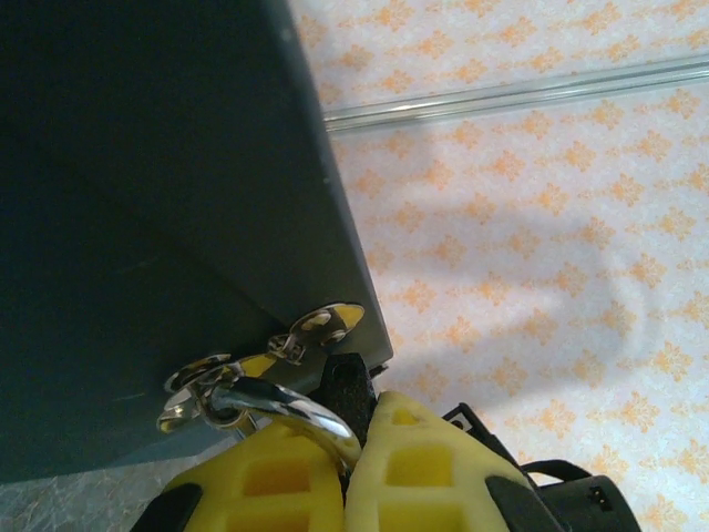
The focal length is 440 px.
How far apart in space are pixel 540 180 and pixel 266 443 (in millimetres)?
786

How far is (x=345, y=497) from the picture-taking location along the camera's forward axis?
0.063 metres

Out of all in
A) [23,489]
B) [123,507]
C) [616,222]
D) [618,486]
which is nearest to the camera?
[23,489]

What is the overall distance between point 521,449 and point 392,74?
63.2cm

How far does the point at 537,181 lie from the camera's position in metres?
0.755

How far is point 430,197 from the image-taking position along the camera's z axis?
77.5 cm

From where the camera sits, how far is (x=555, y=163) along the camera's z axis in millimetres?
758

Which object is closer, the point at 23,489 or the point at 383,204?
the point at 23,489

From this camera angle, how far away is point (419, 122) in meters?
0.806

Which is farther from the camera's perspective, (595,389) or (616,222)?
(616,222)

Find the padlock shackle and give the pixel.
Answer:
(283,400)

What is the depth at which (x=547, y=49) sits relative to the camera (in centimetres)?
69.4

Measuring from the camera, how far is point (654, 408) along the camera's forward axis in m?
0.649

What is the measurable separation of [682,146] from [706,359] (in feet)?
1.165

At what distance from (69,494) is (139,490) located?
4.3 cm

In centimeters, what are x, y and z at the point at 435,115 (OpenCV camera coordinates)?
(15.9, -27.6, 79.5)

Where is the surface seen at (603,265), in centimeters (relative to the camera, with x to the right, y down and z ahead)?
(41.6, -0.3, 70.8)

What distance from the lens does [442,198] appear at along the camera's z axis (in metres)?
0.771
